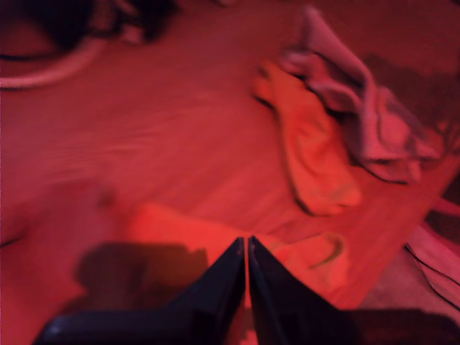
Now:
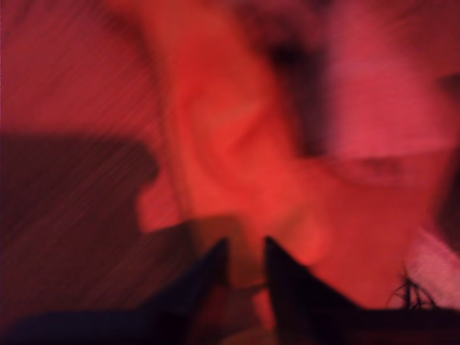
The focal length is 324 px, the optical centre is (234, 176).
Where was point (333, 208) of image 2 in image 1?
[372, 191]
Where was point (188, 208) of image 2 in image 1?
[294, 176]
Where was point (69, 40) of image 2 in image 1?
[239, 106]
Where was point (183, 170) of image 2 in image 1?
[291, 161]
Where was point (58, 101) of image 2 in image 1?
[236, 131]
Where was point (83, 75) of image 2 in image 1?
[245, 121]
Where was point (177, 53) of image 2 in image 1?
[290, 110]
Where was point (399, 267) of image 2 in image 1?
[415, 227]
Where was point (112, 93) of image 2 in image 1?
[257, 128]
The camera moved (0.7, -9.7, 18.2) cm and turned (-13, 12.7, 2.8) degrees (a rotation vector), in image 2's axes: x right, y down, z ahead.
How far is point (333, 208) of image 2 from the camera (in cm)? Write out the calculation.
Same point in image 1: (372, 191)
Lens distortion: small
With the camera's turn undone = (372, 191) rotated by (13, -12.7, -2.8) degrees = (293, 113)
Shift in y = 113 - 208 = -95 px
Pixels from centre = 113 - 176 = -63 px
Depth = (focal length * move down - pixels from centre * move ahead) / shift = (324 * (-9.7) - (-63) * 18.2) / (-95) = (-3142.8 - (-1146.6)) / (-95) = -1996.2 / (-95) = 21.0 cm
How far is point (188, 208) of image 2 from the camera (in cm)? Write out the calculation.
Same point in image 1: (294, 176)
Lens distortion: small
With the camera's turn undone = (294, 176) rotated by (13, -12.7, -2.8) degrees = (220, 100)
Shift in y = 100 - 208 = -108 px
Pixels from centre = 100 - 176 = -76 px
Depth = (focal length * move down - pixels from centre * move ahead) / shift = (324 * (-9.7) - (-76) * 18.2) / (-108) = (-3142.8 - (-1383.2)) / (-108) = -1759.6 / (-108) = 16.3 cm
